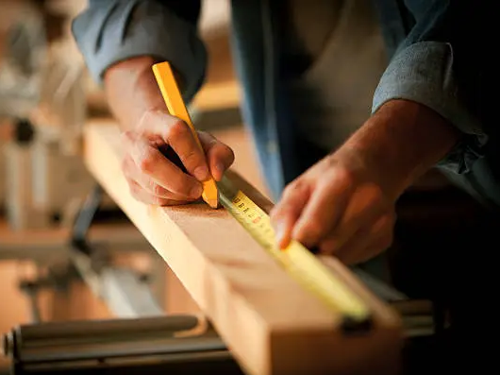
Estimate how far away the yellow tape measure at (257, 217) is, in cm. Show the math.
Edge pixels: (152, 71), (363, 329)
Physical size ≈ 22.6 cm
Apparent size = sqrt((363 - 152)^2 + (329 - 71)^2) = 333 px
Focal length ≈ 1440 px
Depth = focal length * physical size / apparent size = 1440 * 22.6 / 333 = 97.7 cm
